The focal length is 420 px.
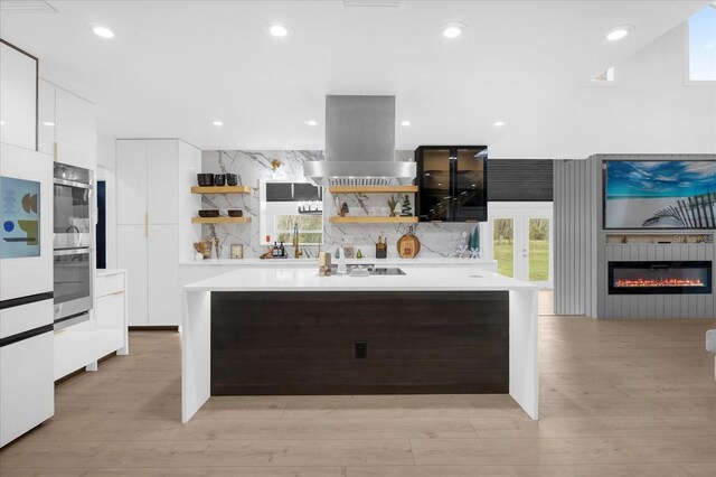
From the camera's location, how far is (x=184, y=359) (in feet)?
9.01

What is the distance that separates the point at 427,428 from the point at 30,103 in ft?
11.0

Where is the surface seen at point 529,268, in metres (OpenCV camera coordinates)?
(3.49, 0.60, 8.50)

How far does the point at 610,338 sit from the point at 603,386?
5.82ft

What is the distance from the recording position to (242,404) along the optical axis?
9.77 ft

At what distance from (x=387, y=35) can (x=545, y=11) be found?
0.88m

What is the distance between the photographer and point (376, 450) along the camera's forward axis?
2.33m

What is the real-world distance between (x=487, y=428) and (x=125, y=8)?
3.17 m

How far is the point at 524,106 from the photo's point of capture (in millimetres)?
3965

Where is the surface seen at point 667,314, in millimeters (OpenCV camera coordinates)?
(4375, 1068, 5922)

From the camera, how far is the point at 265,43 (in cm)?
264

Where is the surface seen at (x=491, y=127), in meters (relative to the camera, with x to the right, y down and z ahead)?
(1.49, -1.24, 4.68)

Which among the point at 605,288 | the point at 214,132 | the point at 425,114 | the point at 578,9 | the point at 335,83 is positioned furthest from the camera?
the point at 605,288

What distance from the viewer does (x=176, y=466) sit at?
219cm

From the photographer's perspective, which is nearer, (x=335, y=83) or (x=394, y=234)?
(x=335, y=83)

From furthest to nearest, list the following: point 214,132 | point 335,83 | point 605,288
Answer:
point 605,288 > point 214,132 > point 335,83

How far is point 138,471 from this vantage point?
2141 mm

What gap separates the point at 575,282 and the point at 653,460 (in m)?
4.29

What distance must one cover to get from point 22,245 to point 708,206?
7.80 metres

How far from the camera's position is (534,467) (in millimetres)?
2164

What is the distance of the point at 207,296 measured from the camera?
10.2 feet

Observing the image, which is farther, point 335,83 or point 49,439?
point 335,83

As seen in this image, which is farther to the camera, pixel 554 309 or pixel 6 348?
pixel 554 309
